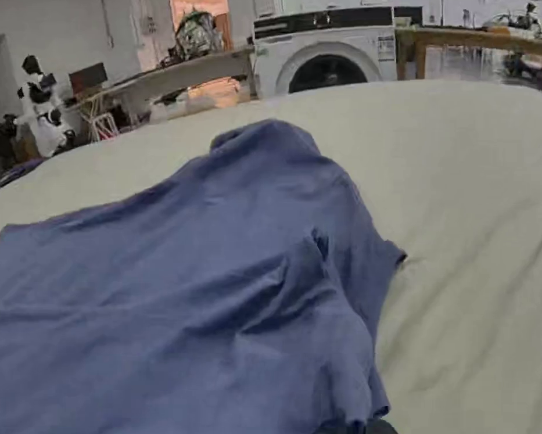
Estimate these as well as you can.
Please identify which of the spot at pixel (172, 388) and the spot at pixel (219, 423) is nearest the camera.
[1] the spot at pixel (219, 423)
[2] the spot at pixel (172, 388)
[1]
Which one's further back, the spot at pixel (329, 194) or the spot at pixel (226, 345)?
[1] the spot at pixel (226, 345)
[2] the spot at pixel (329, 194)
[2]
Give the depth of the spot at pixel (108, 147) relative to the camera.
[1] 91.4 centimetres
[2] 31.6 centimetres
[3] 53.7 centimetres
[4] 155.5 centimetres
[1]
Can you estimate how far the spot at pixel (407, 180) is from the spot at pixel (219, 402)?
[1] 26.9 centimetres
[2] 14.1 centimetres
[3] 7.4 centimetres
[1]
